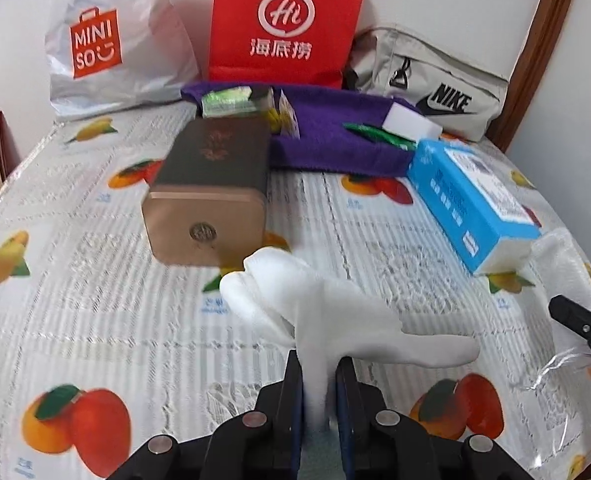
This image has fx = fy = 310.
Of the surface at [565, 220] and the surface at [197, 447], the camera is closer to the surface at [197, 447].
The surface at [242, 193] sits 0.180 meters from the camera.
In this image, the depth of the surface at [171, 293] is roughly 0.193 meters.
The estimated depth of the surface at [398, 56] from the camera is 0.458 meters.
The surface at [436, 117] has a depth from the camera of 0.506 meters.
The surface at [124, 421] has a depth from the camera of 0.128 meters.
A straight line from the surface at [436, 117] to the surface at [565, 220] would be 0.402 meters long.
